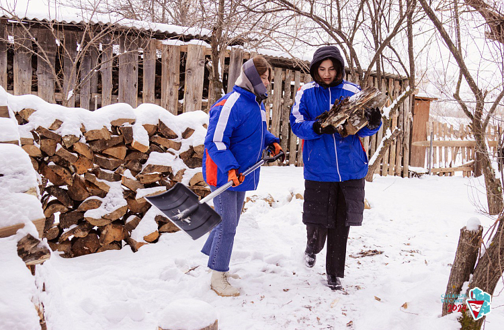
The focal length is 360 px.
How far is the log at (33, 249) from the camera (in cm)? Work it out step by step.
Opposite edges: (21, 238), (43, 262)
True size ≈ 15.6 cm
Size in pixels = sqrt((43 - 21)^2 + (262 - 238)^2) = 33 px
Distance from the camera = focal length * true size / size in pixels = 360 * 15.6 / 33 = 170.2 cm
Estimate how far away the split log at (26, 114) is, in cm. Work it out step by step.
Opposite edges: (33, 109), (26, 121)
True size ≈ 13.3 cm
Size in pixels = sqrt((33 - 26)^2 + (121 - 109)^2) = 14 px
Distance from the camera = focal length * true size / size in pixels = 360 * 13.3 / 14 = 342.0 cm
